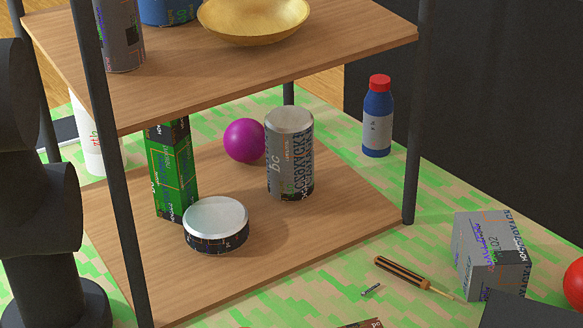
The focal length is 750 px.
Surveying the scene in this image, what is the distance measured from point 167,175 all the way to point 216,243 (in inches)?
4.28

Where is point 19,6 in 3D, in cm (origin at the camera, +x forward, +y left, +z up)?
(88.9, 32.4, 18.8)

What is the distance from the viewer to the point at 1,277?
0.940 metres

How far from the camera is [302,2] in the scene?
33.35 inches

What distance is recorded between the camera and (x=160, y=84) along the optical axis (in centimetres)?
75.8

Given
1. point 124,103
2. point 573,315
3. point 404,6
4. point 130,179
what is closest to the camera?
point 124,103

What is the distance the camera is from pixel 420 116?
90.2 centimetres

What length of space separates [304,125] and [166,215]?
0.221 m

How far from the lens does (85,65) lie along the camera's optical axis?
63.9 cm

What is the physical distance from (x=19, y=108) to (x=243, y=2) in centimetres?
36.0

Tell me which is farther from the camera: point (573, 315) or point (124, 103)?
point (573, 315)

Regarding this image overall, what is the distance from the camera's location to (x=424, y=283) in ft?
2.950

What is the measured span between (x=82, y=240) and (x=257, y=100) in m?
0.414

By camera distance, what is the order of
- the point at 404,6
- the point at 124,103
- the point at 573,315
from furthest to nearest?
the point at 404,6 → the point at 573,315 → the point at 124,103

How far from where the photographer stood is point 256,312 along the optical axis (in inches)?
34.80

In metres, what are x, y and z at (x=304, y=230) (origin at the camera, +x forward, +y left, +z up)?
(0.986, -0.018, -0.088)

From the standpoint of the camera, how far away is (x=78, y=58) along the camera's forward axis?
80.7cm

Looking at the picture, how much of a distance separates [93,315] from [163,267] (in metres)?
0.122

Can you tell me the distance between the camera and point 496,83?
1.401 metres

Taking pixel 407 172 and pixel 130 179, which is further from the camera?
pixel 130 179

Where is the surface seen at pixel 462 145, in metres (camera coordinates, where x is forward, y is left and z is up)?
(1.537, -0.353, 0.038)

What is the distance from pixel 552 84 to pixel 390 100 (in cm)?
38.5

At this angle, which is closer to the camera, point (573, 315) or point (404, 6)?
point (573, 315)
